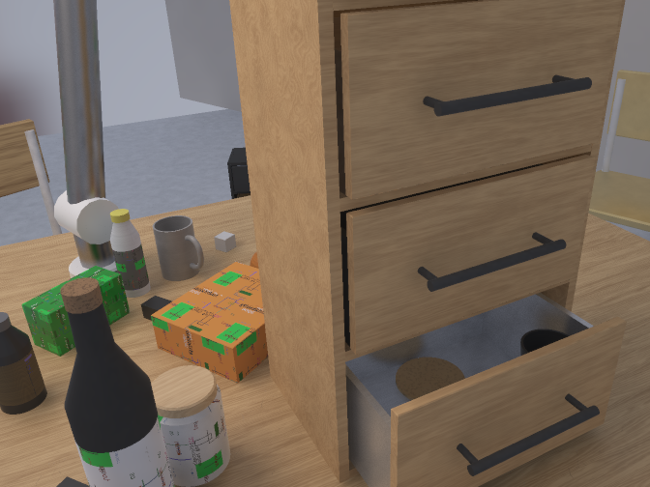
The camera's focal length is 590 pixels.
Taking depth into account, the jar at (192, 424) and the block at (224, 242) are 23.0 inches apart.
Taking depth into account, the surface at (459, 429) and the bottle at (129, 254) are 26.0 inches apart.
Taking depth into account, the surface at (512, 207) and the box at (217, 324) are 18.1 inches apart.
Taking depth into account, the surface at (12, 330) and the surface at (107, 404) are 13.3 inches apart.
Taking depth into account, the surface at (326, 473) and the surface at (504, 401) are 9.0 inches apart.
The camera's distance to the jar at (192, 424) comes out to 25.1 inches.
The camera's distance to the block at (224, 242) comes out to 46.7 inches.
